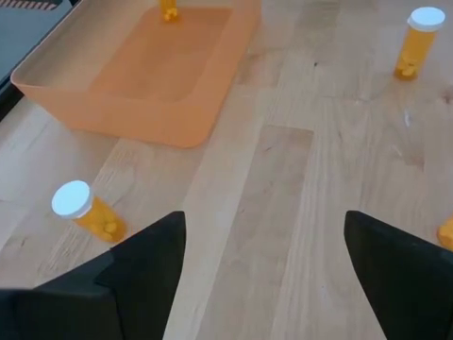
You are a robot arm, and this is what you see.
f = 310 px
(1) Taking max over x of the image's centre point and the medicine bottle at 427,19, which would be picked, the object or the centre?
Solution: the object
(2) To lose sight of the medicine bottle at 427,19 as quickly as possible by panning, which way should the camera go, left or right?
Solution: left
